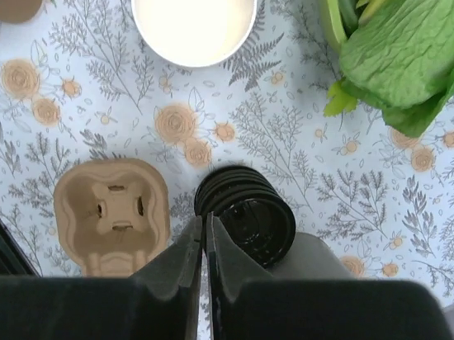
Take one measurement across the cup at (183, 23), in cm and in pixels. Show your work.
Actual size: about 8.3 cm
Opposite edges: (136, 23), (253, 23)
Apparent size = 253 - 136 = 117 px
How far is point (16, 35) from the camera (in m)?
0.334
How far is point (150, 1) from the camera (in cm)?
24.3
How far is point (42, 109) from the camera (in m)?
0.352
